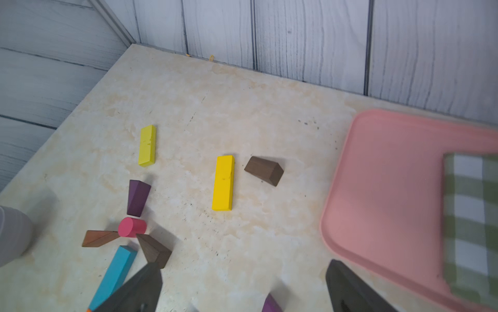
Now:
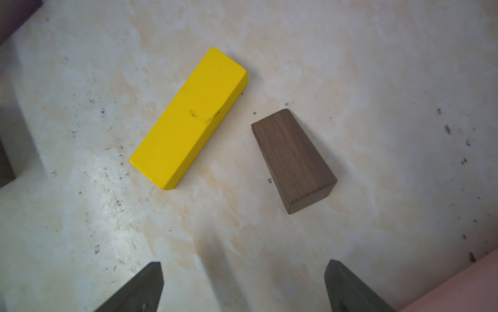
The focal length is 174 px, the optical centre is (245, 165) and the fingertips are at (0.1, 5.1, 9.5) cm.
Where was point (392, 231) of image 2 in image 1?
[313, 165]
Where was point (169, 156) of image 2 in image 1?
[224, 196]
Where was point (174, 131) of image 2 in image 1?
[221, 188]
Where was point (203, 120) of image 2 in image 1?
[228, 178]
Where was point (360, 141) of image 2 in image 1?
[281, 147]
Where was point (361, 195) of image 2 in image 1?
[294, 162]
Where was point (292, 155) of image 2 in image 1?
[262, 167]
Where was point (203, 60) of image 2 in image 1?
[217, 162]
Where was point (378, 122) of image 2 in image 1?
[283, 137]
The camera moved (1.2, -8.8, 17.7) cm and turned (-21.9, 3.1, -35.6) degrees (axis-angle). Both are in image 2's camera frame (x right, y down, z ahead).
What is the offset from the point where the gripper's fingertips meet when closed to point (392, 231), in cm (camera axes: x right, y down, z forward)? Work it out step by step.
In image 1: (313, 165)
Lens distortion: small
Corrected for the turn = (313, 165) rotated by (21.9, -3.1, 35.6) degrees = (312, 139)
Disparity in y = 139 - 231 = -92 px
Pixels from centre = 139 - 165 = -26 px
Depth = (focal length × move down - pixels from centre × move ahead) / disparity = (174 × (-8.8) - (-26) × 17.7) / (-92) = (-1531.2 - (-460.2)) / (-92) = -1071 / (-92) = 11.6 cm
Right of the camera ≈ 9.8 cm
Down from the camera ≈ 4.1 cm
From the fingertips = (right, down, depth) - fingertips = (9.8, 4.1, 11.6) - (0.1, 5.1, 9.5) = (9.7, -1.0, 2.1) cm
Is that point where the fingertips would close? no
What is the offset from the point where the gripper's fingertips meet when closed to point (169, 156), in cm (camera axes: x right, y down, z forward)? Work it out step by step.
In image 1: (224, 196)
Lens distortion: small, but non-square pixels can throw off triangulation
Depth ≈ 11.7 cm
Right of the camera = (x - centre x) × depth / focal length = (169 - 245) × 11.7 / 174 = -5.1 cm
Down from the camera = (y - centre y) × depth / focal length = (156 - 165) × 11.7 / 174 = -0.6 cm
From the fingertips = (right, down, depth) - fingertips = (-5.1, -0.6, 11.7) - (0.1, 5.1, 9.5) = (-5.2, -5.7, 2.2) cm
Is that point where the fingertips would close? no
